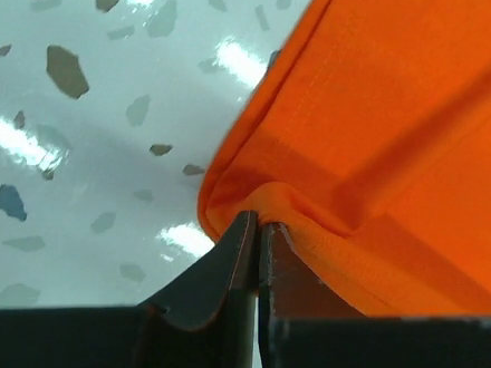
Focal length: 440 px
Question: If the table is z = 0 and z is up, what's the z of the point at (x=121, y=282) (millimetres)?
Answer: Its height is 0 mm.

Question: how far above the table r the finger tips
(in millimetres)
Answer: The tips are 49 mm up.

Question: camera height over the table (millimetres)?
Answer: It's 186 mm up.

